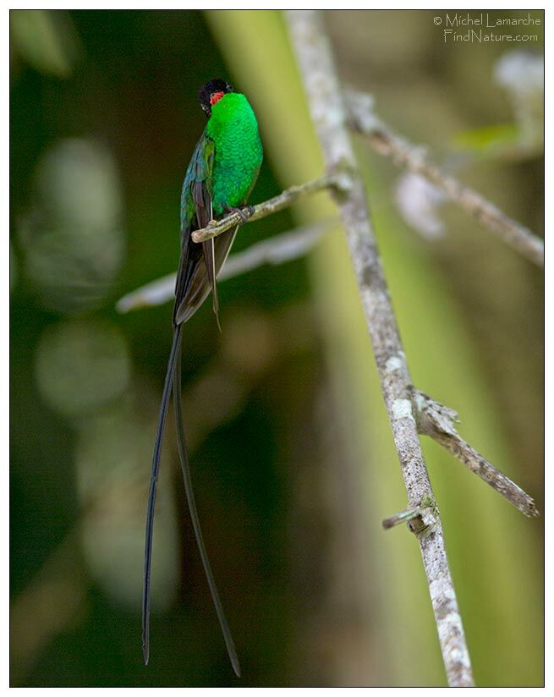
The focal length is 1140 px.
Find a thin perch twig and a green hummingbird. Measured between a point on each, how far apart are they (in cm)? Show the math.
Thin perch twig: pixel (379, 330), depth ≈ 45.6 cm
Green hummingbird: pixel (197, 278), depth ≈ 46.3 cm
Offset in the image plane ≈ 7.6 cm
Depth offset = 46.3 - 45.6 = 0.7 cm
Distance = √(offset in the image plane² + depth offset²) = √(7.6² + 0.7²) = 7.6 cm
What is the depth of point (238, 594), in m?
0.676
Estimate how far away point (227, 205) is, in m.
0.469
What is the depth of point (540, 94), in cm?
63.8
